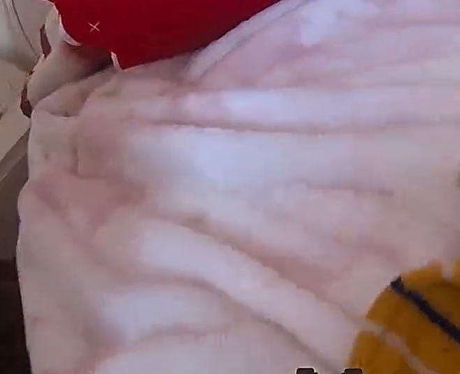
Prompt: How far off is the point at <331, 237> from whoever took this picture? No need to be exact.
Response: It's 0.20 m away.

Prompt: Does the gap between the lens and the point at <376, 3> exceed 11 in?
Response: Yes.

